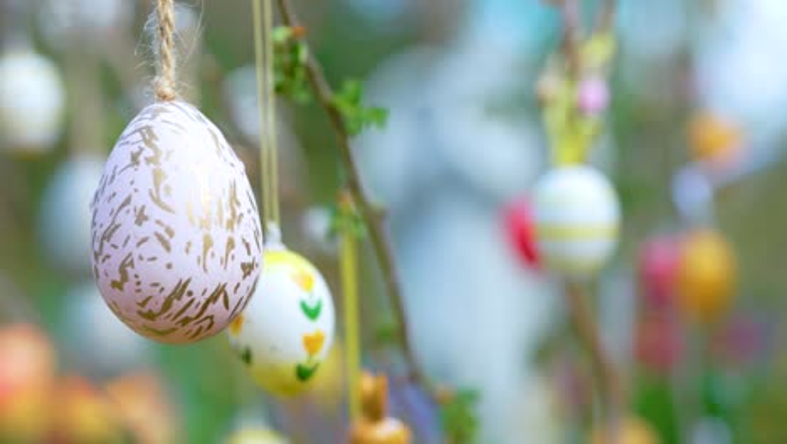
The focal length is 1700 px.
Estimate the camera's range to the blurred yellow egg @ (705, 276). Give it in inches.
Approx. 39.6 inches.

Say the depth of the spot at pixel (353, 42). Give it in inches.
Approx. 56.6 inches.

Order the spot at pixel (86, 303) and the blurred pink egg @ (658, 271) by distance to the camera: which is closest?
The spot at pixel (86, 303).

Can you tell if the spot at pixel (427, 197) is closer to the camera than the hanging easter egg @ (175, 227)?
No.

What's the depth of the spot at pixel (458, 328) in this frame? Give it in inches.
Approx. 49.7 inches.

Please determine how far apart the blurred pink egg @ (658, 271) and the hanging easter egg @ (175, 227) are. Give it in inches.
Approx. 27.6 inches.

